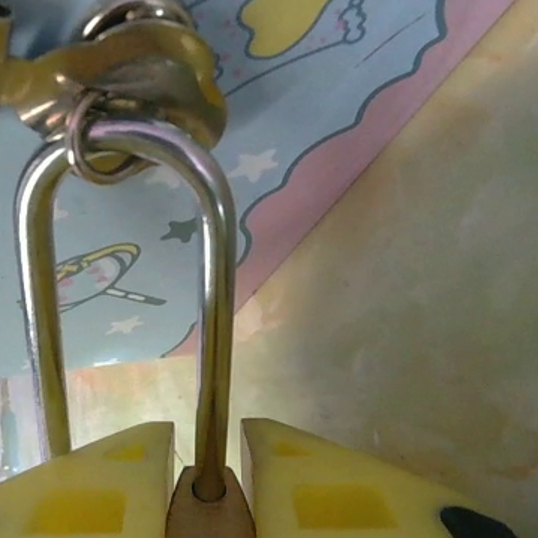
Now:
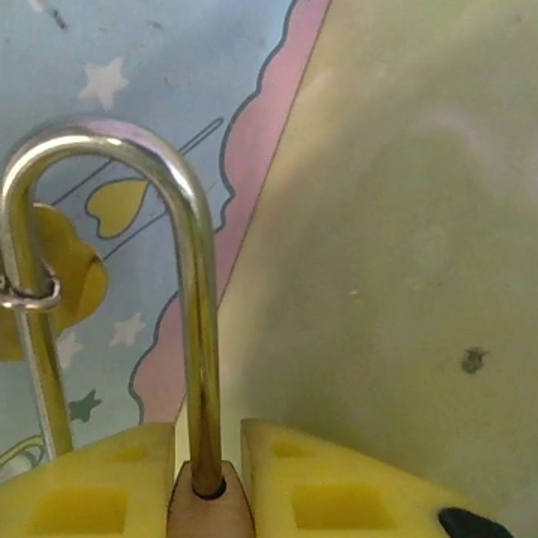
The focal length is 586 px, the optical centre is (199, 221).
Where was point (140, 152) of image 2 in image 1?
moved
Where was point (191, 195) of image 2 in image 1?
moved
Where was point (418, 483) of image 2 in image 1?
on the gripper
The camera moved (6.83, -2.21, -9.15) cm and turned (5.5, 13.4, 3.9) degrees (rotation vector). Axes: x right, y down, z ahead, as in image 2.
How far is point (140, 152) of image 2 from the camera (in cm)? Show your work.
Same point in image 1: it moved, so can't triangulate
Depth ≈ 6.9 cm
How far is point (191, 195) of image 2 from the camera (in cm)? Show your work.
Same point in image 1: it moved, so can't triangulate
Depth ≈ 7.1 cm
